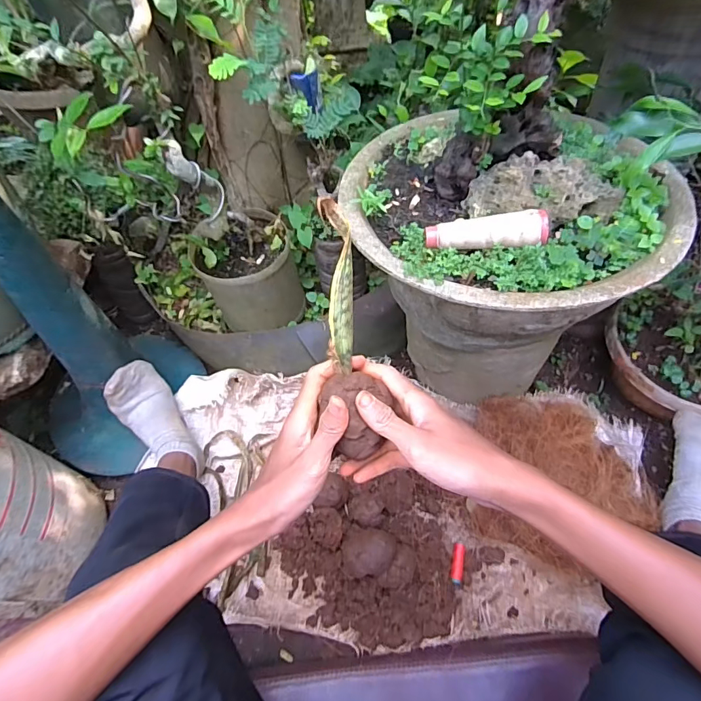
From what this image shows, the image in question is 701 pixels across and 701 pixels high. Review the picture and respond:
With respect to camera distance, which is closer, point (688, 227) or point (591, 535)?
point (591, 535)

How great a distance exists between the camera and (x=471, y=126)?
1.352 ft

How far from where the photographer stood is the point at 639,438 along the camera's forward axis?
2.392 ft

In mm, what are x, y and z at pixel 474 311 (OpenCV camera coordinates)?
(127, -40, 431)

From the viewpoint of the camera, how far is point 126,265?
902 mm

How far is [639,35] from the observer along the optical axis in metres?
0.520

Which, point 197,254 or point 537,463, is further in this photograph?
point 197,254

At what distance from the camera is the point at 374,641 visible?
614mm

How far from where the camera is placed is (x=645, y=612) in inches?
10.13

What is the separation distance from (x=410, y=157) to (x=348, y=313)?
0.291 meters

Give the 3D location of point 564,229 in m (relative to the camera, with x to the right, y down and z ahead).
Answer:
(0.226, -0.127, 0.438)

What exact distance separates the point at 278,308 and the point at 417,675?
0.539 m

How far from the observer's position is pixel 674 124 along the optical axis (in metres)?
0.381

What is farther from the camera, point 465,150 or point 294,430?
point 465,150

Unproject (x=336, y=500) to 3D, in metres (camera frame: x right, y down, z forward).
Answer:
(-0.022, 0.238, 0.693)

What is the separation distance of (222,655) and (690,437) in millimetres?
667

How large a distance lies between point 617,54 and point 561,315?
0.430 meters

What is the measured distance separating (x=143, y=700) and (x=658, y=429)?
32.37 inches

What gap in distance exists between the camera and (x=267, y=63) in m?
0.488

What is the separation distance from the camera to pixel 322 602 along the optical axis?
65.4cm

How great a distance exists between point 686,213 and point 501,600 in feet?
1.854

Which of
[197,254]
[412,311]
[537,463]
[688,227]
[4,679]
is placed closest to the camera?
[4,679]

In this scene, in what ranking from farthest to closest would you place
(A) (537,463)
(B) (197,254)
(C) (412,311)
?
(B) (197,254)
(A) (537,463)
(C) (412,311)
